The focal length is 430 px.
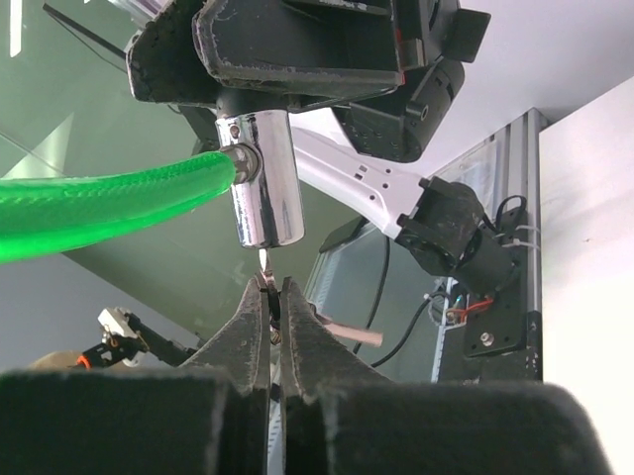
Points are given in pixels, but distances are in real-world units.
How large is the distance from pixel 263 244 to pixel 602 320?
380 millimetres

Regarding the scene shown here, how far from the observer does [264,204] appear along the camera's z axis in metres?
0.124

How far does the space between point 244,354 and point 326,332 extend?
2.2 centimetres

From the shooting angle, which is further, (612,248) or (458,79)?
(612,248)

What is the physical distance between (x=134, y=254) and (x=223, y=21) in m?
1.913

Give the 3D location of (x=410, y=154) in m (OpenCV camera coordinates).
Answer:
(0.065, -0.058, 0.306)

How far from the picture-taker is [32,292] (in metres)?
1.778

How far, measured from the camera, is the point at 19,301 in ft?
5.690

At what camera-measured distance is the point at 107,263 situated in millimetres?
1930

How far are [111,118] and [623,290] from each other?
137.7cm

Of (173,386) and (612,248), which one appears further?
(612,248)

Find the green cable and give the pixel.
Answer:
(7,213)

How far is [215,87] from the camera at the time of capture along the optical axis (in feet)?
0.393

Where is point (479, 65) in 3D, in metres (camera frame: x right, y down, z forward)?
(0.241, -0.256, 0.655)

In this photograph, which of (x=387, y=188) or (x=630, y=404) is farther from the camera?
(x=387, y=188)

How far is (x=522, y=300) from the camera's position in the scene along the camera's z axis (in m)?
0.464

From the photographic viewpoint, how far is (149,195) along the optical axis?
7.6cm

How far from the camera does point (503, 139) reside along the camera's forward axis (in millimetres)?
696
